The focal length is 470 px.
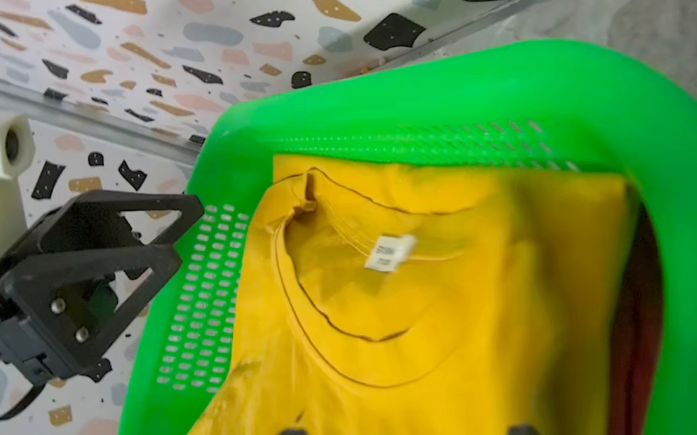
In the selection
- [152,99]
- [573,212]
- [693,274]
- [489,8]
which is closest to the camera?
[693,274]

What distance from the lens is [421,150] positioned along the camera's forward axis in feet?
0.702

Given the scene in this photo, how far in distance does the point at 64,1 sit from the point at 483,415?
1.534 ft

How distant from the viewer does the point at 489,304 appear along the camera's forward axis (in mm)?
162

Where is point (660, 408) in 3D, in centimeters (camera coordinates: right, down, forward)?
(5.9, 3.4, 8.4)

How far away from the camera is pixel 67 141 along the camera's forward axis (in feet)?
2.423

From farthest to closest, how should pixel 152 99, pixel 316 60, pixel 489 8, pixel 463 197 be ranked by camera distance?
pixel 152 99
pixel 316 60
pixel 489 8
pixel 463 197

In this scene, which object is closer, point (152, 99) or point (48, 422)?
point (152, 99)

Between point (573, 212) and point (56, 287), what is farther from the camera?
point (56, 287)

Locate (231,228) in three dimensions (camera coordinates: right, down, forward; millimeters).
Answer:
(-87, 7, 381)

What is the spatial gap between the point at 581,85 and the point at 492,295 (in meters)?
0.077

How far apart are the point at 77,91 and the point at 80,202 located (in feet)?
1.295

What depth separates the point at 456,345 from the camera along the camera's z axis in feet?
0.564

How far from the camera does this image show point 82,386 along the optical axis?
75.0 centimetres

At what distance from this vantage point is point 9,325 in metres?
0.281

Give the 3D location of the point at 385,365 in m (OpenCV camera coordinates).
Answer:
(0.017, 0.057, 0.202)

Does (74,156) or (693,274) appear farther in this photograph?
(74,156)

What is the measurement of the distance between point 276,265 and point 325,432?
0.338 ft

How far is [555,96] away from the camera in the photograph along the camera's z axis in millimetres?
119

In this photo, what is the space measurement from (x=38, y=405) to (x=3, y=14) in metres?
0.493

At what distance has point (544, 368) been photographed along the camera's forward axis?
14.4 cm

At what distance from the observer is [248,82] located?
520 mm

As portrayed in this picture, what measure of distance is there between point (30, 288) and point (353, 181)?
0.173m
